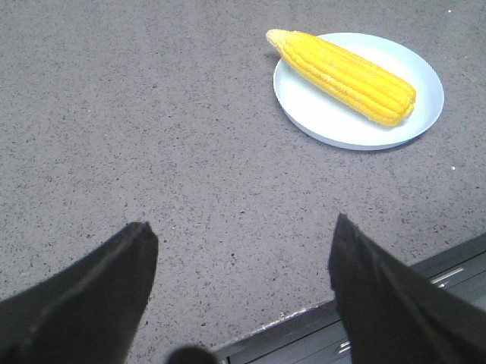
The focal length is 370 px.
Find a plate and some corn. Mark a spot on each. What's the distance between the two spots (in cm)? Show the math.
Plate: pixel (317, 114), depth ≈ 40.8 cm
Corn: pixel (351, 79), depth ≈ 38.2 cm
Offset across the image ≈ 4.3 cm
Depth offset = 40.8 - 38.2 = 2.6 cm
Straight-line distance = √(offset across the image² + depth offset²) = √(4.3² + 2.6²) = 5.0 cm
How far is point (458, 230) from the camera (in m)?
0.328
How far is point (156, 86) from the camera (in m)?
0.444
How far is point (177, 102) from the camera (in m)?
0.427
